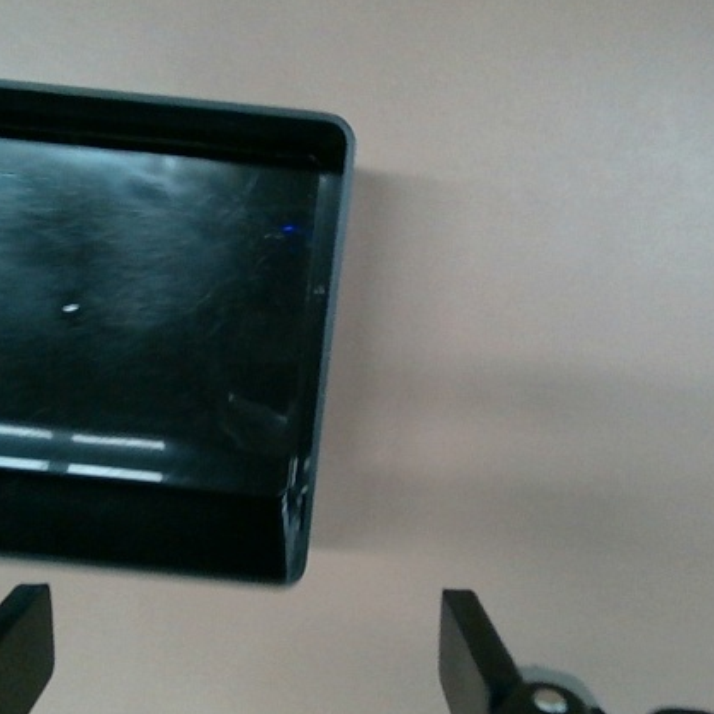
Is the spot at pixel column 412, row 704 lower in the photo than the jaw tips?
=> Yes.
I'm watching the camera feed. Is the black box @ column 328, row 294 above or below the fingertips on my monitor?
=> The black box @ column 328, row 294 appears above the fingertips in the 2D image.
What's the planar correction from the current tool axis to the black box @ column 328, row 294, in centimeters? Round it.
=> Shift 3cm to the right and 7cm up.
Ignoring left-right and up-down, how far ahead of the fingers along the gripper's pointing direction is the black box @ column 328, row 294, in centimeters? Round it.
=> The black box @ column 328, row 294 is 18cm ahead.
